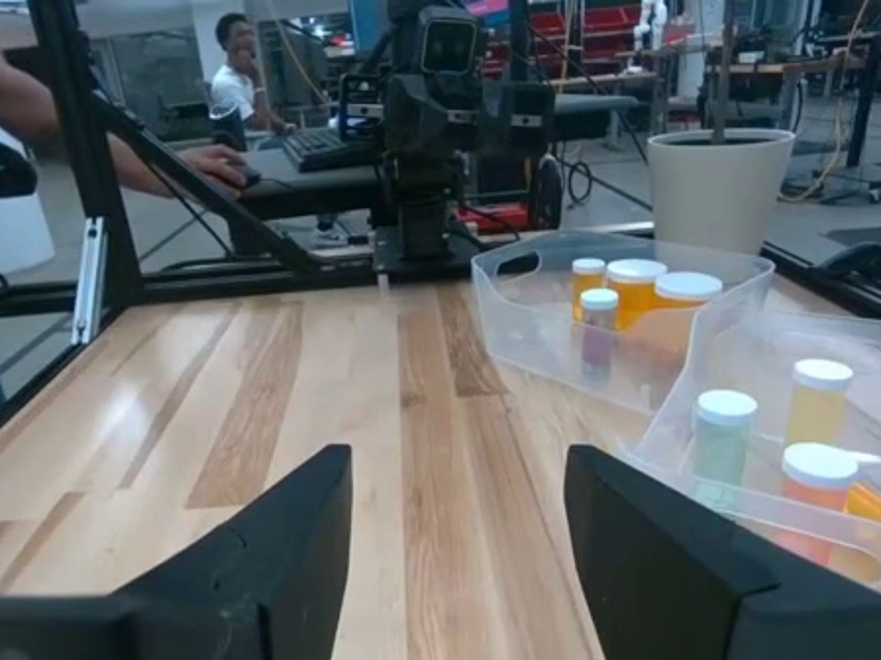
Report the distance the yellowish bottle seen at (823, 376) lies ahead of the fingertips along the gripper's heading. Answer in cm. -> around 21.1 cm
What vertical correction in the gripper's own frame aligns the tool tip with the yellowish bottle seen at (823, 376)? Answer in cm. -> down: 7.0 cm
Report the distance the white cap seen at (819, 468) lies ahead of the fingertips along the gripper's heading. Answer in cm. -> around 13.6 cm
